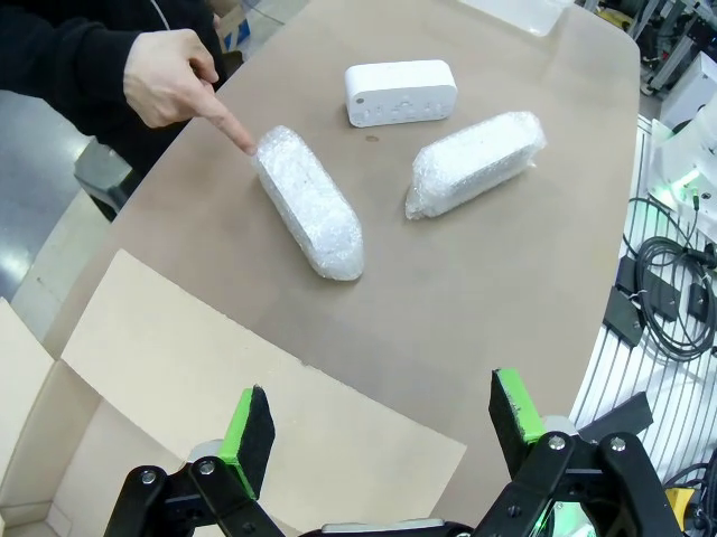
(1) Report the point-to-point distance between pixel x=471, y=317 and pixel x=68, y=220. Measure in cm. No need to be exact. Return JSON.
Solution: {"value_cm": 169}
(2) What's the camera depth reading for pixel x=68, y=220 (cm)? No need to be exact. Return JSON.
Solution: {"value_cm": 142}
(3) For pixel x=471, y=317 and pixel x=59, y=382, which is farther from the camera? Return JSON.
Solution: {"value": "pixel x=471, y=317"}
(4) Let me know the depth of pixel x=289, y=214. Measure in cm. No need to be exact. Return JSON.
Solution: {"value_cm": 39}
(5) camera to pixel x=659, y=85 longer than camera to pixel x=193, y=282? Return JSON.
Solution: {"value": true}
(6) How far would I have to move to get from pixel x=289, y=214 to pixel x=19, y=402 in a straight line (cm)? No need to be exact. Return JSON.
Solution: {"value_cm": 34}
